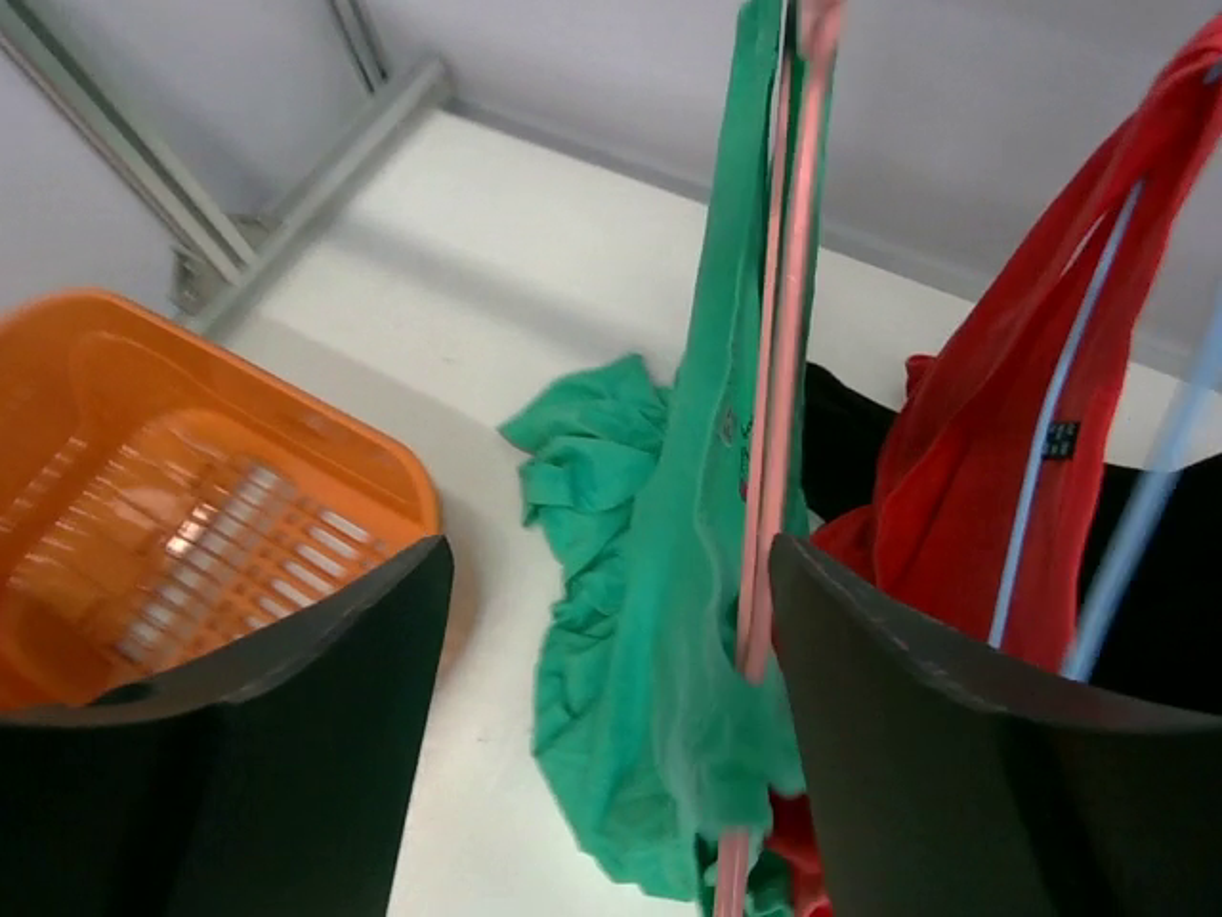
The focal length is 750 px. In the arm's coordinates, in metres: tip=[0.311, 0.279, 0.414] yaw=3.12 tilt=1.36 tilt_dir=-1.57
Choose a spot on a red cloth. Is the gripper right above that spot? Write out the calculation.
Red cloth: pixel (930, 535)
Spot straight below the gripper: (672, 762)
Offset right in the picture: about 0.150 m
Offset up in the picture: about 0.100 m
Picture right, in the arm's axes = (cos(yaw), sin(yaw)) = (cos(3.12), sin(3.12)) = (-1.000, 0.022)
Picture up, in the arm's axes = (-sin(yaw), cos(yaw)) = (-0.022, -1.000)
Move = offset right * picture right + offset up * picture up = 0.150 * (-1.000, 0.022) + 0.100 * (-0.022, -1.000) = (-0.152, -0.097) m
Target = tip + move = (0.311, 0.279) + (-0.152, -0.097) = (0.159, 0.182) m
Length of the move = sqrt((-0.152)^2 + (-0.097)^2) = 0.180 m
Lined up (within 0.02 m)? 0.180 >= 0.02, so no
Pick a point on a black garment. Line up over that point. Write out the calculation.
Black garment: pixel (1159, 644)
Spot straight below the gripper: (672, 762)
Offset right in the picture: about 0.278 m
Offset up in the picture: about 0.048 m
Picture right, in the arm's axes = (cos(yaw), sin(yaw)) = (cos(3.12), sin(3.12)) = (-1.000, 0.022)
Picture up, in the arm's axes = (-sin(yaw), cos(yaw)) = (-0.022, -1.000)
Move = offset right * picture right + offset up * picture up = 0.278 * (-1.000, 0.022) + 0.048 * (-0.022, -1.000) = (-0.279, -0.042) m
Target = tip + move = (0.311, 0.279) + (-0.279, -0.042) = (0.032, 0.237) m
Length of the move = sqrt((-0.279)^2 + (-0.042)^2) = 0.282 m
Lined up before moving (within 0.02 m)? 0.282 >= 0.02, so no
